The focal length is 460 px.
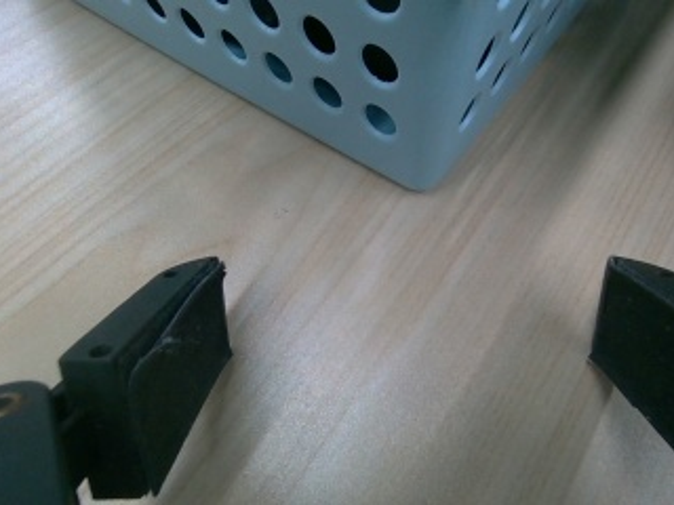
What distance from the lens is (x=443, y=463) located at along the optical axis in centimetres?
9.0

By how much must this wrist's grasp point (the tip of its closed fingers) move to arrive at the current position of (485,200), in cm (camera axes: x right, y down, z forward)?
(2.2, -2.1, 0.6)

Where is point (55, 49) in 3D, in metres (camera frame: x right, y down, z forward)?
(-0.089, -0.064, 0.150)

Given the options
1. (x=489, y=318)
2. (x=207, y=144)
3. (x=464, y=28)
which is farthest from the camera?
(x=207, y=144)

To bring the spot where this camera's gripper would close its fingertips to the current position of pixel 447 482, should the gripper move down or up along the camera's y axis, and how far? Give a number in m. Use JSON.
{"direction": "down", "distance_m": 0.038}

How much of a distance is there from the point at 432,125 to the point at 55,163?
0.10 m

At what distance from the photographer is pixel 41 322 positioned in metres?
0.11

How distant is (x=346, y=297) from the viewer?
108mm

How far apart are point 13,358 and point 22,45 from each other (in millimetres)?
106

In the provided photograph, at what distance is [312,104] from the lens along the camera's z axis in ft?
0.39

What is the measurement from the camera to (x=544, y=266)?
109 mm

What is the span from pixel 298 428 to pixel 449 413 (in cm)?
3.2

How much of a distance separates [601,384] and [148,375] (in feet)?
0.29

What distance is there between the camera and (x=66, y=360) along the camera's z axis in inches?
2.37

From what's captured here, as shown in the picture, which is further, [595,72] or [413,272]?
[595,72]

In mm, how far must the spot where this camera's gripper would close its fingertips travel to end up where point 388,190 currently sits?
26

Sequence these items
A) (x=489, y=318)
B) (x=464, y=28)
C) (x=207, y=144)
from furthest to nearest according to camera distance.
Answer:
(x=207, y=144)
(x=489, y=318)
(x=464, y=28)

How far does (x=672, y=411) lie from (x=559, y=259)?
0.05 metres

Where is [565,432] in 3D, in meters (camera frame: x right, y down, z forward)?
(0.048, 0.037, 0.092)

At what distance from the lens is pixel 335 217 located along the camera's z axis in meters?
0.12

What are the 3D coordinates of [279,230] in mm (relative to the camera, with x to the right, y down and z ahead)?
(-14, -6, 117)

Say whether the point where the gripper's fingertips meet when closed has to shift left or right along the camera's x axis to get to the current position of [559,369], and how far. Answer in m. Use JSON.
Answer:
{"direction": "right", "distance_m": 0.032}

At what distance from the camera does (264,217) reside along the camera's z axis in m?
0.12

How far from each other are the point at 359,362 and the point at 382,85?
6.1 cm

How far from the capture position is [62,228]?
119mm

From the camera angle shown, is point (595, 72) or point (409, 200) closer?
point (409, 200)
